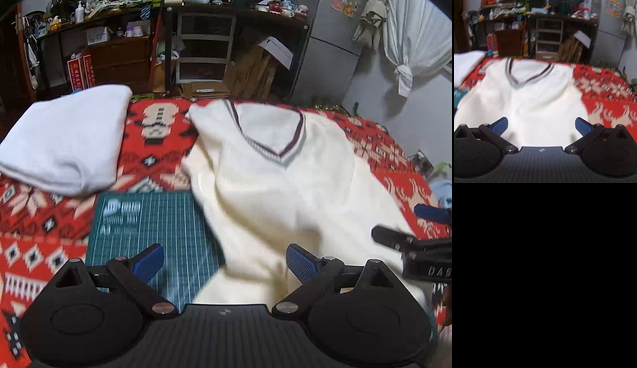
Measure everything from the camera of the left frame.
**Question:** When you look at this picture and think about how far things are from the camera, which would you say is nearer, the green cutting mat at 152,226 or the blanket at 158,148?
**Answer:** The green cutting mat.

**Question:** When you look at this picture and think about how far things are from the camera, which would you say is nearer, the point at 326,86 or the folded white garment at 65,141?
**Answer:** The folded white garment at 65,141.

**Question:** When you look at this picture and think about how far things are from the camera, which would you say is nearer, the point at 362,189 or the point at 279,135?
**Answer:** The point at 362,189.

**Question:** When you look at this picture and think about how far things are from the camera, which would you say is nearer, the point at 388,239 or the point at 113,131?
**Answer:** The point at 388,239.

